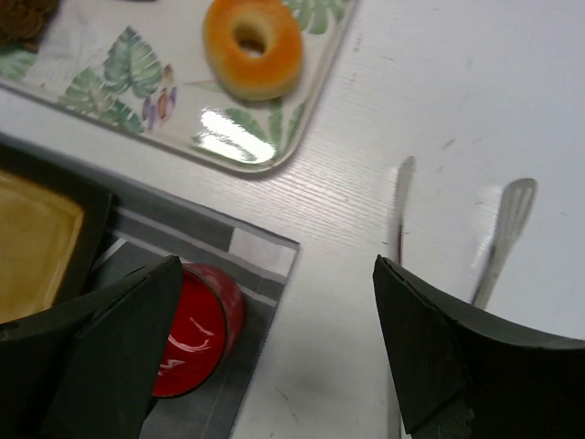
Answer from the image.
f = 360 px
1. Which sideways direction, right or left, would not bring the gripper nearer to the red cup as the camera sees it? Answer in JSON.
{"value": "right"}
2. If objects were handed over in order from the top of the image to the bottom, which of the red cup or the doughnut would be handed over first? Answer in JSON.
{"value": "the doughnut"}
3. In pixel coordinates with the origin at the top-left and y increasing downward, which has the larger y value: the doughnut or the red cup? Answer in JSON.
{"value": "the red cup"}
